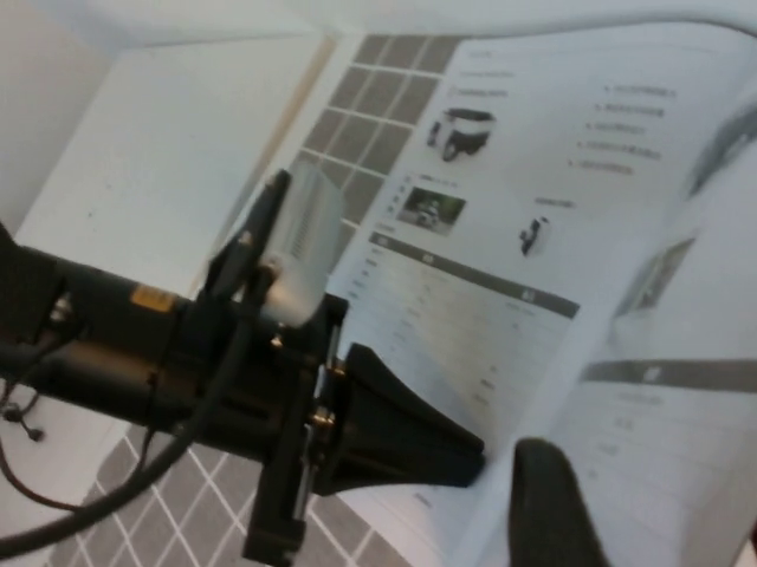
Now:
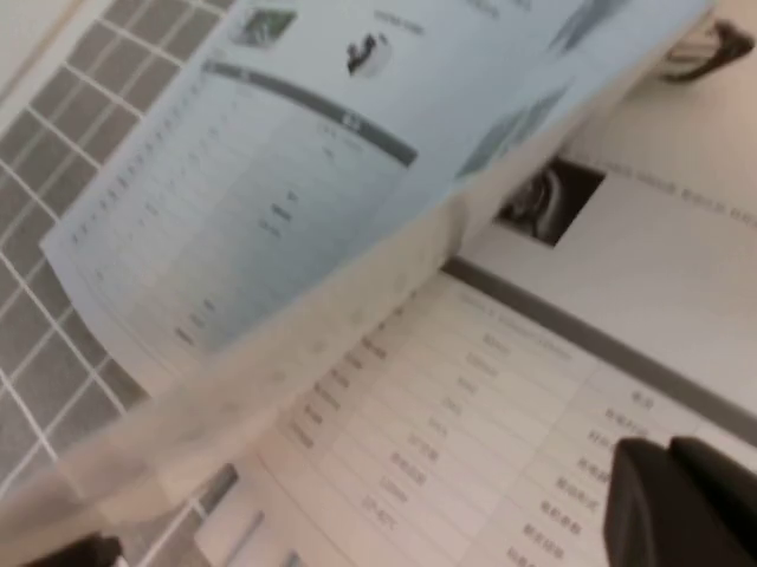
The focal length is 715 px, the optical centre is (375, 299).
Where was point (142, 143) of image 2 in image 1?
hidden
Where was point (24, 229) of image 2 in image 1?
hidden
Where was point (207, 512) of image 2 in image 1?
out of view
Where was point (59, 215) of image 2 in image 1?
hidden
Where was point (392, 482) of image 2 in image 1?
out of view
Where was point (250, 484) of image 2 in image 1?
out of view
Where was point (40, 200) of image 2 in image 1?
hidden
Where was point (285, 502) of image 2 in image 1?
out of view
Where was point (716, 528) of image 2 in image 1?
on the gripper
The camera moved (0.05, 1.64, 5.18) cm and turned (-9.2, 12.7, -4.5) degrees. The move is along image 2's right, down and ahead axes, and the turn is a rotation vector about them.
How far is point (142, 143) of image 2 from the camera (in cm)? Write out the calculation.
Match in image 1: hidden, so can't triangulate
Estimated depth ~ 38.9 cm
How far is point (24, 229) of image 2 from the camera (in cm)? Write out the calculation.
Match in image 1: hidden, so can't triangulate
Estimated depth ~ 41.9 cm
